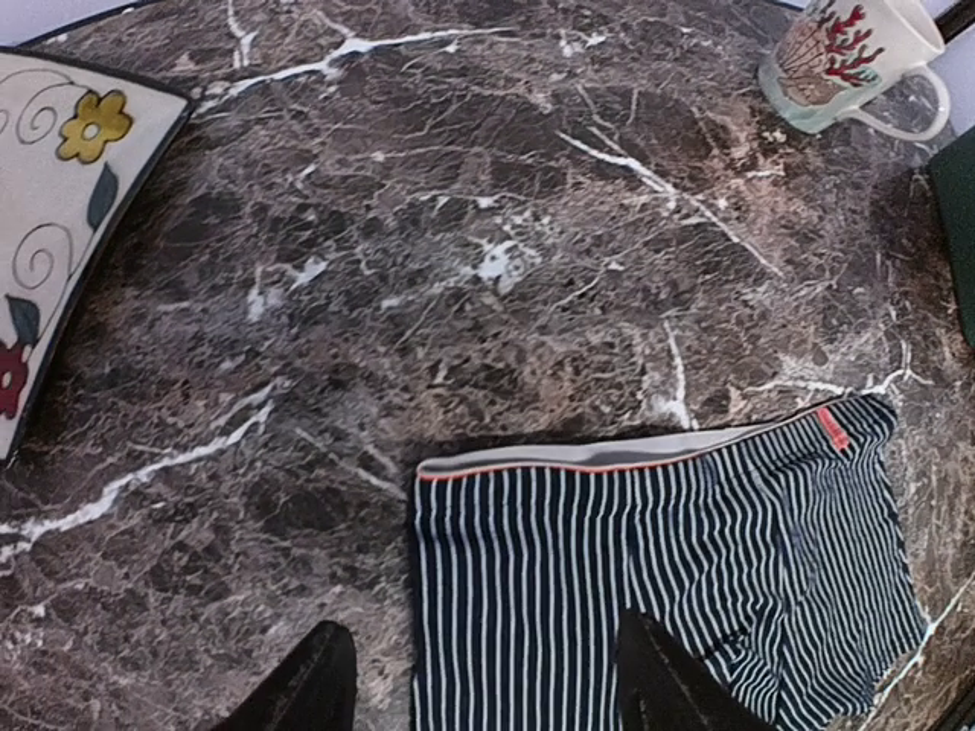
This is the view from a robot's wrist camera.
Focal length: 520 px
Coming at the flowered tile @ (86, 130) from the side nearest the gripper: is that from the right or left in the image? right
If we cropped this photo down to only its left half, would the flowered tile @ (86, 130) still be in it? yes
